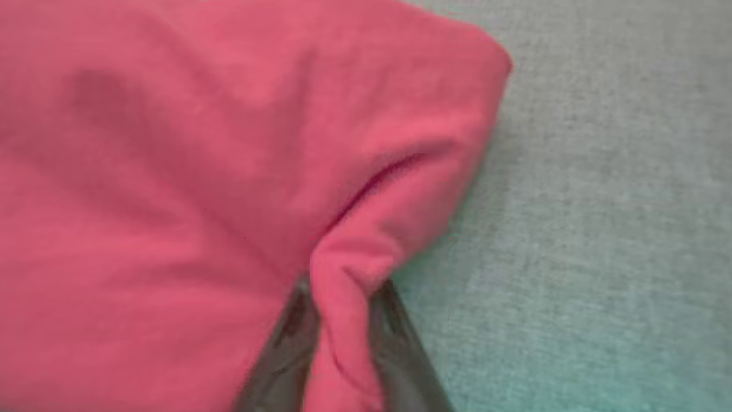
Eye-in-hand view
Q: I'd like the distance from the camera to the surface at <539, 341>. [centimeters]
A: Roughly 9 centimeters.
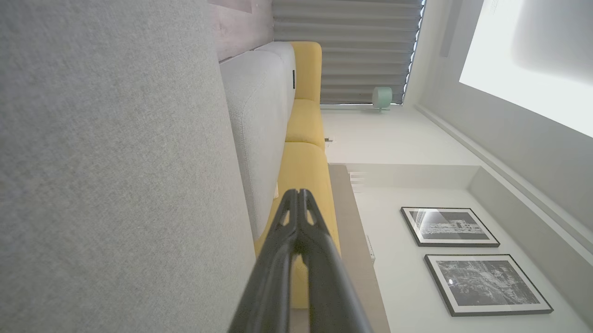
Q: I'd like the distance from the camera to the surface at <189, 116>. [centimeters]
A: Roughly 24 centimeters.
